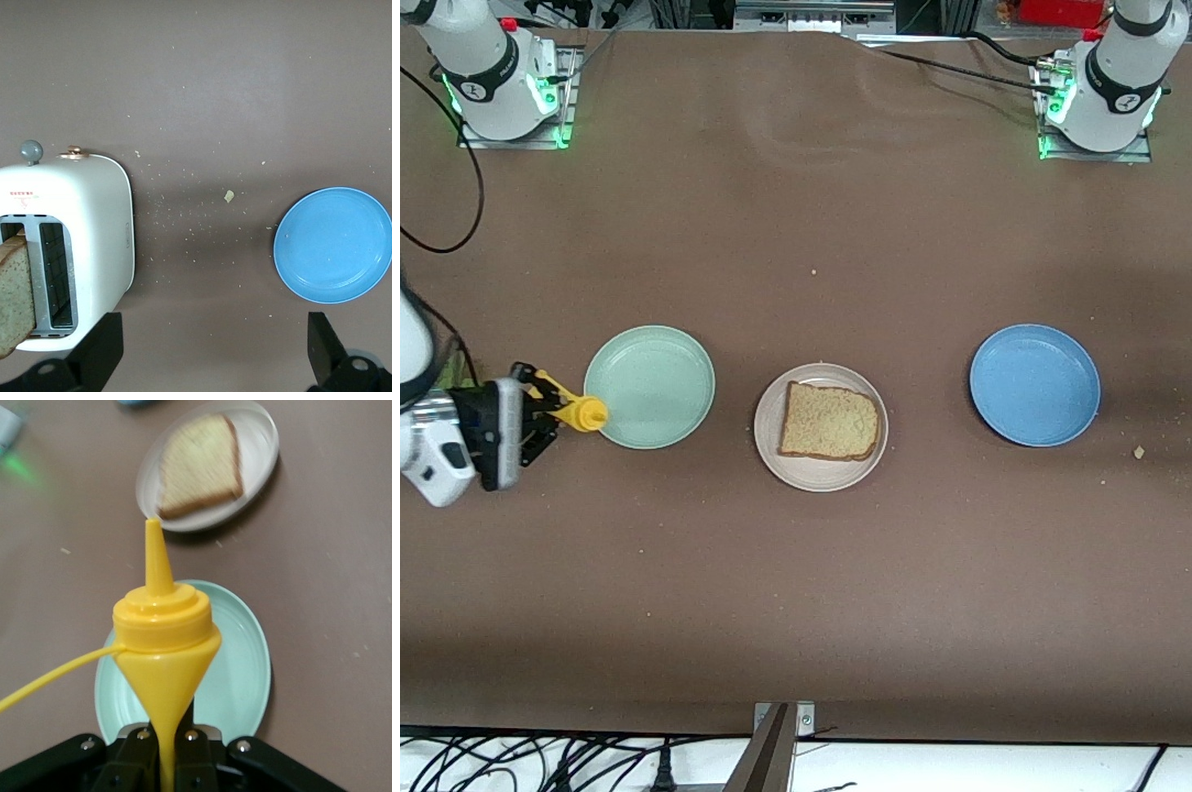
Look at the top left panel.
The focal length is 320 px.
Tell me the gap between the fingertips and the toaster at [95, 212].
9.9 in
